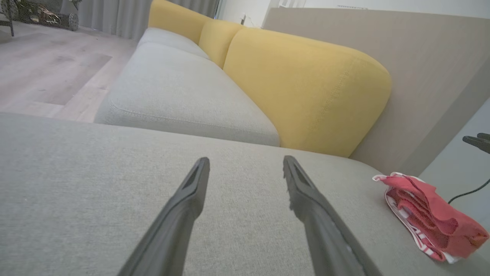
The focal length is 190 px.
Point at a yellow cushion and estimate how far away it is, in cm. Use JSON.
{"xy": [220, 30], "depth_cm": 164.9}
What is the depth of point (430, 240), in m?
0.316
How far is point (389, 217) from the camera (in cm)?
35.6
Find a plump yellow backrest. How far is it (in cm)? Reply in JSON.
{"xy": [317, 84], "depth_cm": 61.9}
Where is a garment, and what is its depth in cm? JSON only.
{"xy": [448, 234], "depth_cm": 28.8}
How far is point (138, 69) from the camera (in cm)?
66.5
